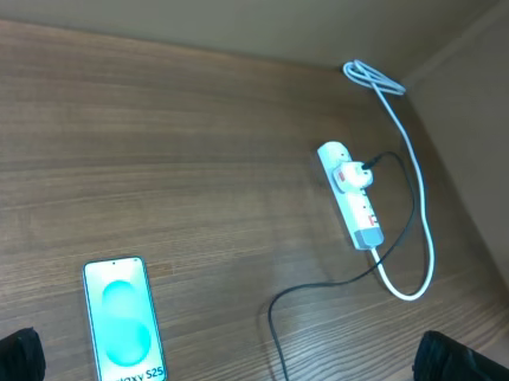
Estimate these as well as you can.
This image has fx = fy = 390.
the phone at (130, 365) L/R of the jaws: left
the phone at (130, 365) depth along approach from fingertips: 226 mm
